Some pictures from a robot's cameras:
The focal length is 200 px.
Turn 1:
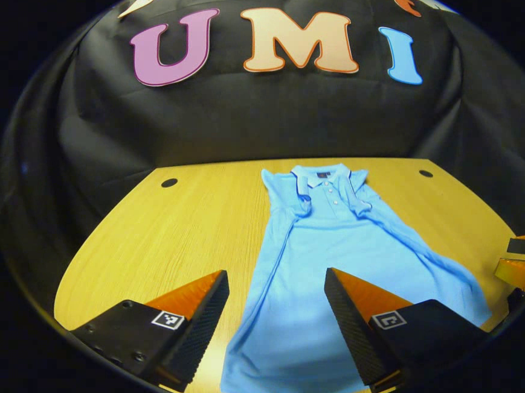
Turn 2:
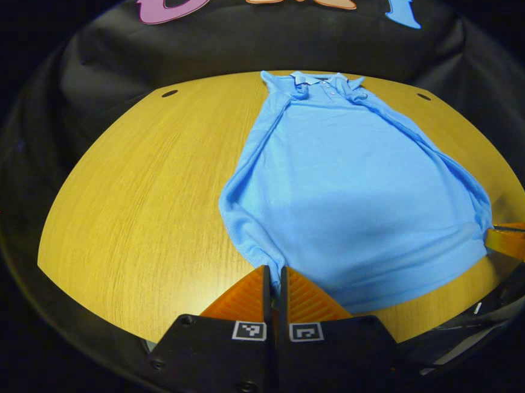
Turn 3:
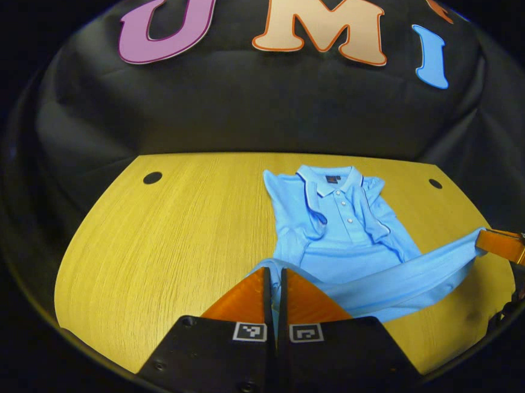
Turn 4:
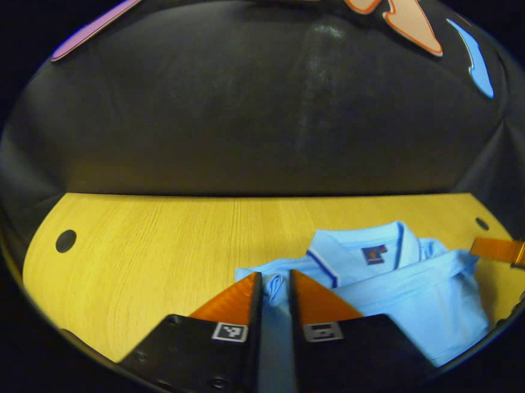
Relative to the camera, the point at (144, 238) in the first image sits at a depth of 328 millimeters.
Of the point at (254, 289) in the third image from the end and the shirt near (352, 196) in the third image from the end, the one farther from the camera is the shirt near (352, 196) in the third image from the end.
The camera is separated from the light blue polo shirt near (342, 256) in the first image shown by 258 millimeters.
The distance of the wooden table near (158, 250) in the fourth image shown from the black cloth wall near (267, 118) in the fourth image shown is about 212 millimeters.
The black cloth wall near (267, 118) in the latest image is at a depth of 198 millimeters.
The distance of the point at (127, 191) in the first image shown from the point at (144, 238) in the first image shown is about 436 millimeters.
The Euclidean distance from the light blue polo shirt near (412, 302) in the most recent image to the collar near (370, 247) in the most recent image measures 94 millimeters.
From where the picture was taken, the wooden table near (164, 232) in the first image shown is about 343 millimeters away.
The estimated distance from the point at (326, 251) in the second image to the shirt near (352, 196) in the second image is 71 millimeters.
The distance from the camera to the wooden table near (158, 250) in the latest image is 197 millimeters.
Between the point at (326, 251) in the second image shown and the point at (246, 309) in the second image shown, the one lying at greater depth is the point at (326, 251) in the second image shown.
